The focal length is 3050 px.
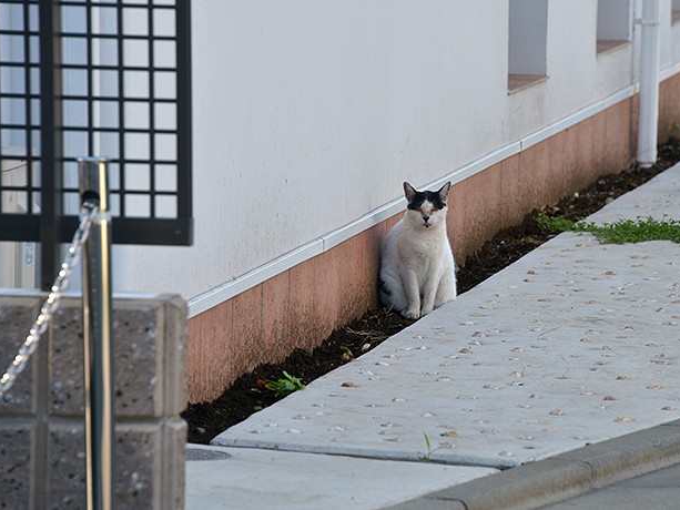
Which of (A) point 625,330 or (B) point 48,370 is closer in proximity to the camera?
(B) point 48,370

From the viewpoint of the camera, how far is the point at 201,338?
47.9 ft

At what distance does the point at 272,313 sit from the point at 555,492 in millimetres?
4309

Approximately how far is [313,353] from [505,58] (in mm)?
7255

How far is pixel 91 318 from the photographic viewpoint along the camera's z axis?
9.06 meters

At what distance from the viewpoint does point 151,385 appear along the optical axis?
958cm

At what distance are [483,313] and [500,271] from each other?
2835mm

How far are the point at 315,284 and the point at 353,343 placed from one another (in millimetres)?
603

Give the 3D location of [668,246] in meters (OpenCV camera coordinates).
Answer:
(2.51, -0.06, 23.36)

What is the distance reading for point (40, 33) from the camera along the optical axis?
31.9 ft

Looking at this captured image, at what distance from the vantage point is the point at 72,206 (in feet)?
41.6

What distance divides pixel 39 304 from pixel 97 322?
2.29 feet

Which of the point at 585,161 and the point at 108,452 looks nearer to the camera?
the point at 108,452

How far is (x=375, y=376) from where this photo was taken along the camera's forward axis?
15.8 m

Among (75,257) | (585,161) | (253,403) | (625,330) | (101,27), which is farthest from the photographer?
(585,161)

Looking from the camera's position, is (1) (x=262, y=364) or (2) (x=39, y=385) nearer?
(2) (x=39, y=385)

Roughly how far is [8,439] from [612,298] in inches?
407

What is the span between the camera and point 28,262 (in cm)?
1288

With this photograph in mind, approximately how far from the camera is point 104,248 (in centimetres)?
898

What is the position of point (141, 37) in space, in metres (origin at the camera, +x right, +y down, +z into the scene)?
(-0.64, -0.70, 9.87)

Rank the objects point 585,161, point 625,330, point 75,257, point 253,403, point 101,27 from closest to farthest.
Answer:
1. point 75,257
2. point 101,27
3. point 253,403
4. point 625,330
5. point 585,161

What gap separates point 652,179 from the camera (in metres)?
30.3

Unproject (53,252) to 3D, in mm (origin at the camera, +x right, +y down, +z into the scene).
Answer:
(-921, -9, 9829)
